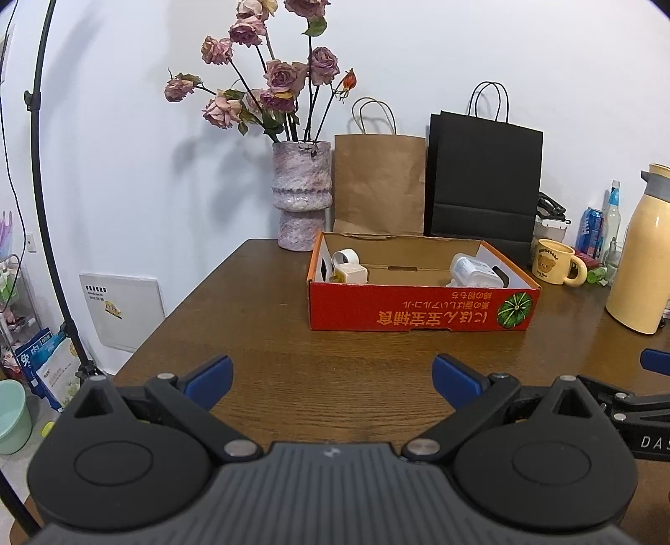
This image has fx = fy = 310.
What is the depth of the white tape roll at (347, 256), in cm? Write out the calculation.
Actual span ≈ 4.8 cm
Edge pixels: (332, 257), (358, 256)
Span in the image = √((358 − 332)² + (257 − 256)²) = 26 px
Distance from the camera = focal length × actual span / span in the image = 310 × 4.8 / 26 = 57.2 cm
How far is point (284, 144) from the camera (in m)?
0.588
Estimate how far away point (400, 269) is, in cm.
60.4
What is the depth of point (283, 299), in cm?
48.7
